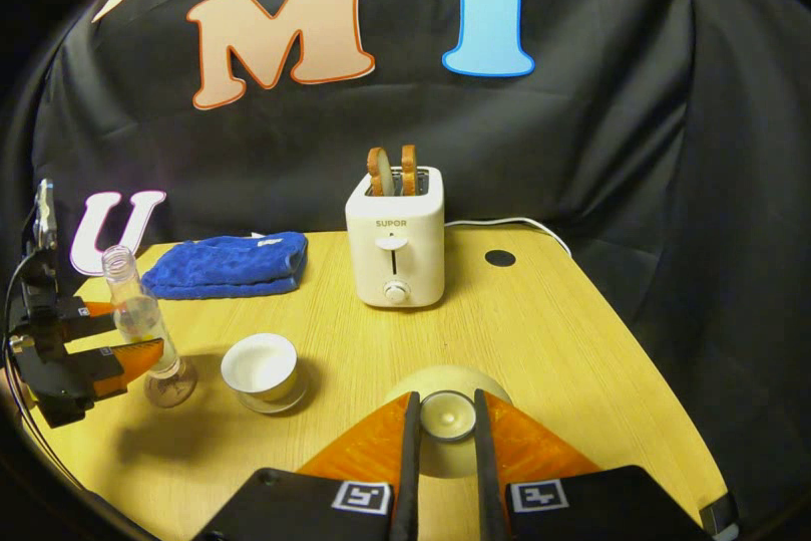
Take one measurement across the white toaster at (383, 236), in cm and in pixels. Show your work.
Real size ≈ 12.2 cm
Endpoints: (348, 237), (443, 236)
Apparent size = √((443 - 348)² + (237 - 236)²) = 95 px
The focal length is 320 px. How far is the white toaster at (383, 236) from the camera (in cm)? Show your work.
Depth = focal length × real size / apparent size = 320 × 12.2 / 95 = 41.1 cm
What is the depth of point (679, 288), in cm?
60.8
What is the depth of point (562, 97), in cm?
50.5
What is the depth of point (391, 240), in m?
0.384
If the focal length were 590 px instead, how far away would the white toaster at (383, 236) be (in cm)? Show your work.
Depth = focal length × real size / apparent size = 590 × 12.2 / 95 = 75.8 cm
